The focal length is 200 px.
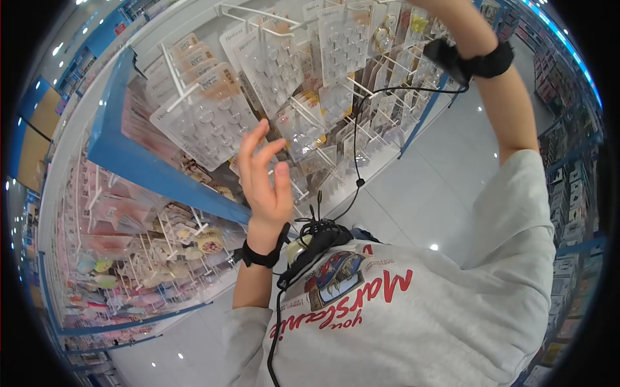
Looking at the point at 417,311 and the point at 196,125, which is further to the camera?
the point at 196,125

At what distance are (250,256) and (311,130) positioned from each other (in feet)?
1.35

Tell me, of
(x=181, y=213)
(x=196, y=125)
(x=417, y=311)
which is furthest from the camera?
(x=181, y=213)

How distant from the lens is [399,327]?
15.0cm

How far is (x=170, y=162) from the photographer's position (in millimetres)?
382

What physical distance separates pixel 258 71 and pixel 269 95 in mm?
65

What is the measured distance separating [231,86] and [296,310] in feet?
1.13

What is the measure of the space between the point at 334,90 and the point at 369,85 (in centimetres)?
11.9

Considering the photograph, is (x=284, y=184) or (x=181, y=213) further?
(x=181, y=213)

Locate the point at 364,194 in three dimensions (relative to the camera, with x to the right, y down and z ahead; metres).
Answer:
(0.400, 0.055, 1.412)

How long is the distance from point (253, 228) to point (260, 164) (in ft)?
0.39

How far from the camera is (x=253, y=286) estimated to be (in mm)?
290

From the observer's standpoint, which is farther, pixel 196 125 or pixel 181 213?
pixel 181 213

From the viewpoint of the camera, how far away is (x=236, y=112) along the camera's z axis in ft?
0.99

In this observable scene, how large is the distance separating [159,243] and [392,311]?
1.929ft

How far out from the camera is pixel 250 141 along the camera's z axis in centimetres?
20.9

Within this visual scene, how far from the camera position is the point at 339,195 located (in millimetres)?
1283

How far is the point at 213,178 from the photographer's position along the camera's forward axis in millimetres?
549

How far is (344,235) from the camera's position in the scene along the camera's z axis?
51.5cm

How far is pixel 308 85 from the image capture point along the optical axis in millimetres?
501

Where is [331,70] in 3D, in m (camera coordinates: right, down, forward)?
(0.047, -0.255, 0.377)

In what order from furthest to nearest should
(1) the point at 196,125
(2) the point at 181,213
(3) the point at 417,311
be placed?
1. (2) the point at 181,213
2. (1) the point at 196,125
3. (3) the point at 417,311

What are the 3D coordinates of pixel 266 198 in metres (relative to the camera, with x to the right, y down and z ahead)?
(-0.049, 0.013, 0.221)
